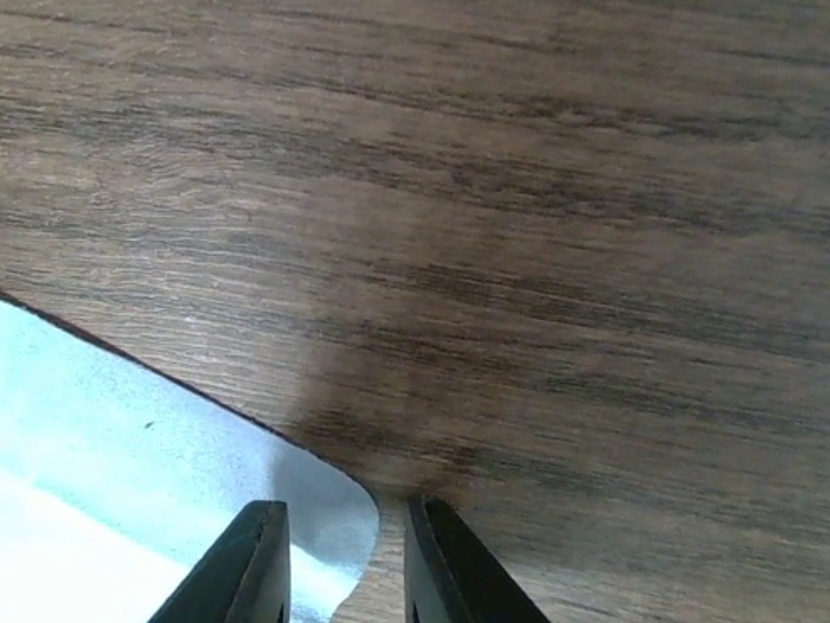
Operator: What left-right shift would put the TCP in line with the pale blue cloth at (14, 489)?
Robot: 2.1 inches to the left
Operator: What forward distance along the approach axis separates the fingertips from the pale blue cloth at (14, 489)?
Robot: 0.5 inches
